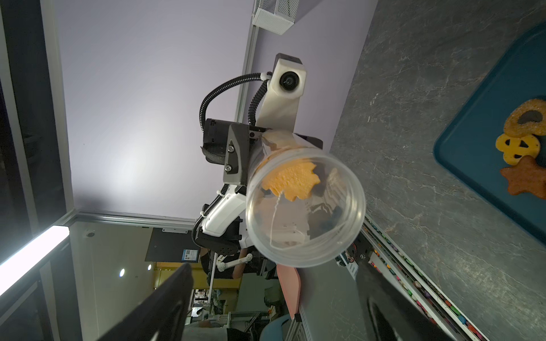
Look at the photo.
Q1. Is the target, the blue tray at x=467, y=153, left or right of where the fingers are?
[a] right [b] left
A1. a

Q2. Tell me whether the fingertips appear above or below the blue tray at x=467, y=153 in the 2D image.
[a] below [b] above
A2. a

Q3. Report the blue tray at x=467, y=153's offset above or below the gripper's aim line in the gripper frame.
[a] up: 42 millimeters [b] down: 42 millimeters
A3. b

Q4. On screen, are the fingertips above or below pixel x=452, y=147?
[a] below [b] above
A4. a

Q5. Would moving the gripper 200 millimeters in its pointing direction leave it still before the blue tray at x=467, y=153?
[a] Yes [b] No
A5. a

